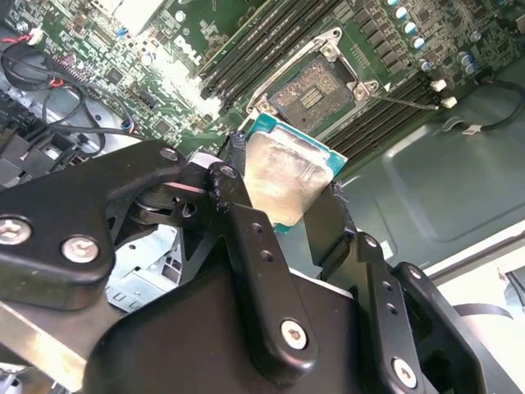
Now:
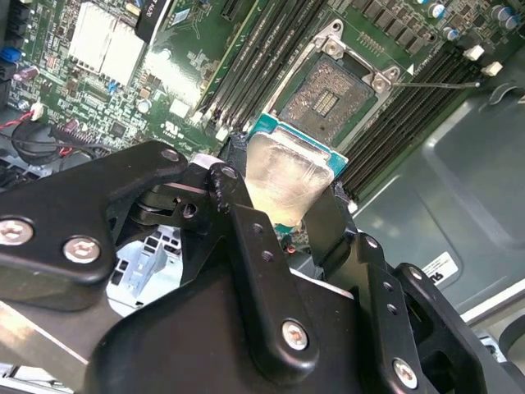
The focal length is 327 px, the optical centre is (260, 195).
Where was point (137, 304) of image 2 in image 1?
hidden
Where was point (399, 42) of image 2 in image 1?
[383, 60]
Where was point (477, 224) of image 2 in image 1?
[414, 222]
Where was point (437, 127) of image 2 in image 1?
[398, 141]
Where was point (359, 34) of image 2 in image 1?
[353, 46]
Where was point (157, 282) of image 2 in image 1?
hidden
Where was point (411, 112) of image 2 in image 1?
[380, 124]
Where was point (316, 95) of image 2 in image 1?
[305, 89]
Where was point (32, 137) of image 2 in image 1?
[23, 60]
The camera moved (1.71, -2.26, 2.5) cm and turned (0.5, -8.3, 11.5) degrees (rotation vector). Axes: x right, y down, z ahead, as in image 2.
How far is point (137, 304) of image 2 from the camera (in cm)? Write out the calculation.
In image 1: hidden, so can't triangulate
Depth by eye ≈ 28.3 cm
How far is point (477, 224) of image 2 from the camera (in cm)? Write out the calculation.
In image 1: (414, 222)
Lens distortion: small
Without the rotation = (414, 222) rotated by (-0.5, 8.3, -11.5) degrees = (479, 188)
Disparity in y = 188 - 224 = -36 px
Pixels from centre = 188 - 195 = -7 px
Depth = (focal length · move down - pixels from centre · move ahead) / disparity = (327 · (-2.26) - (-7) · 2.5) / (-36) = (-739.02 - (-17.5)) / (-36) = -721.52 / (-36) = 20.0 cm
